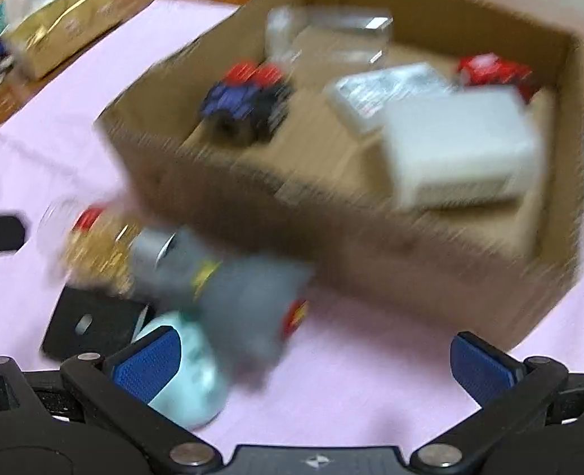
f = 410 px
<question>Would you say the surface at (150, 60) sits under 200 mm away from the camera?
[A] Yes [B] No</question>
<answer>B</answer>
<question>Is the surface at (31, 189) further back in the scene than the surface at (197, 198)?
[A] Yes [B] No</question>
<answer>A</answer>
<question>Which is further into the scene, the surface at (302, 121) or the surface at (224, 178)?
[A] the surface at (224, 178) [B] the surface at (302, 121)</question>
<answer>B</answer>
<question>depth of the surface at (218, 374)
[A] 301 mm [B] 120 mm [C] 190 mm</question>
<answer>C</answer>
